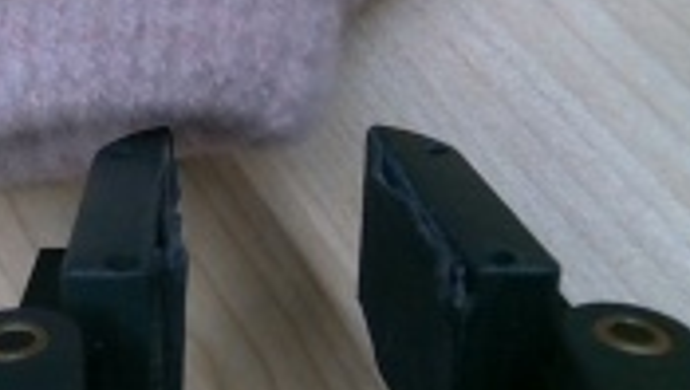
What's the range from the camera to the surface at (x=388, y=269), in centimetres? 8.9 cm
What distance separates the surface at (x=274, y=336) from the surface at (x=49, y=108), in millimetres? 45 mm
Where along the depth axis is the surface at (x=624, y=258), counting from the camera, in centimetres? 13.0 cm
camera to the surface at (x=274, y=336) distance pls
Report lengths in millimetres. 121 mm
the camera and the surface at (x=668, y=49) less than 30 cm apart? yes
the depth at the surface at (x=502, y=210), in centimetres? 8.2 cm
